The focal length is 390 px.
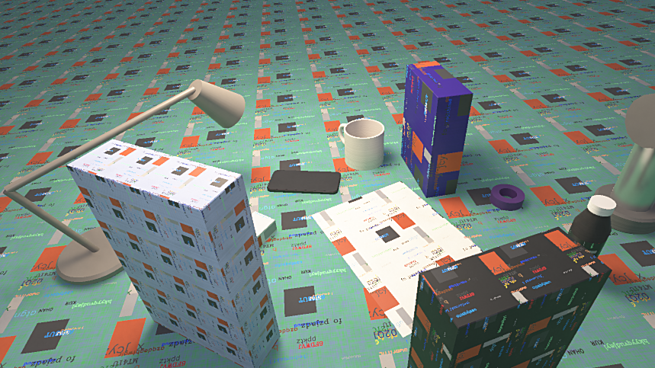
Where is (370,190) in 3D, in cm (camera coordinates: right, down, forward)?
(9.0, 1.2, 80.3)

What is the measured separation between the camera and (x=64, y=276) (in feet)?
2.108

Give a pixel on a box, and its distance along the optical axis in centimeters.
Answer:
(434, 127), 67.7 centimeters

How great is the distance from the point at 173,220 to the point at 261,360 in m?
0.250

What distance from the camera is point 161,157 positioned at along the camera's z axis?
1.357 feet

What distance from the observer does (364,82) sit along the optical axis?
1.254 metres

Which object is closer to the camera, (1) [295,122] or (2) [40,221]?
(2) [40,221]

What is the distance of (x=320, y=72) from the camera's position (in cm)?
134.5

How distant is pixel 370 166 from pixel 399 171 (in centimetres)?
6.2

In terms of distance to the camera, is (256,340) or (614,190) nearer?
(256,340)

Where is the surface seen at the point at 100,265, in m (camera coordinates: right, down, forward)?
(-0.381, 0.137, 0.655)

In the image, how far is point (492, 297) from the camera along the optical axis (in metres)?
0.330

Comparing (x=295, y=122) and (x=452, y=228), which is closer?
(x=452, y=228)

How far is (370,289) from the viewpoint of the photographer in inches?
23.76

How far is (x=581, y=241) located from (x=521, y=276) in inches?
10.92

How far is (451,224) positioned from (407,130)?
0.228m

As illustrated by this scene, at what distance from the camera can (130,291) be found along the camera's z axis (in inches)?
24.78

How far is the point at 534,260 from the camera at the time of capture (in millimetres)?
359

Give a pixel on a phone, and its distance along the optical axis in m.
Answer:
(304, 182), 0.825 m
